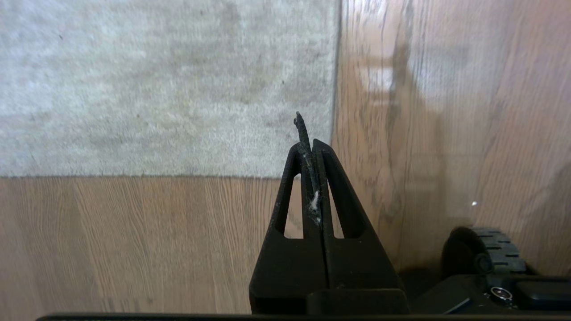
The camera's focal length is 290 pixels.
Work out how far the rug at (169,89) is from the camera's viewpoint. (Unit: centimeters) 49.0cm.
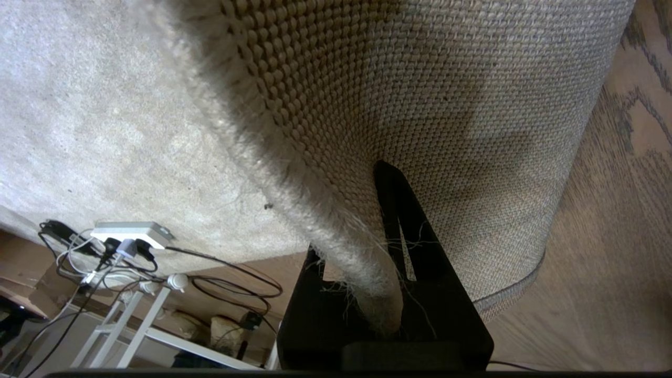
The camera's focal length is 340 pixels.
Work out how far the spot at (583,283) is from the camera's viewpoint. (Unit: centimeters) 50.7cm.
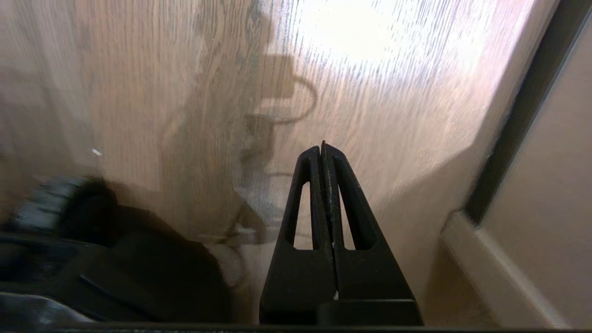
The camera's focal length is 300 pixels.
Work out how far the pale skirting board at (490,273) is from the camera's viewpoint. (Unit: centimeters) 41.3cm.
